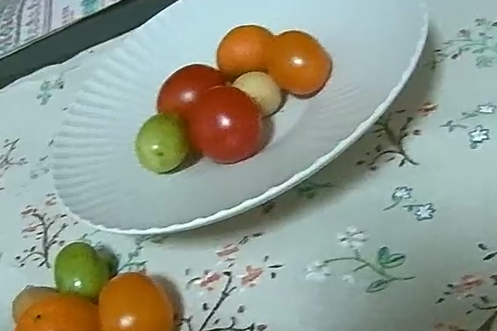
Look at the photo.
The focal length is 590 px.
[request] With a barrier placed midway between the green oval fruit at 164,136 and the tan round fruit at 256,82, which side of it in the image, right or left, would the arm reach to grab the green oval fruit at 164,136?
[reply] Left.
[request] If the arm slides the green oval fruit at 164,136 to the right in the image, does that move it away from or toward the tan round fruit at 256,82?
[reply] Toward.
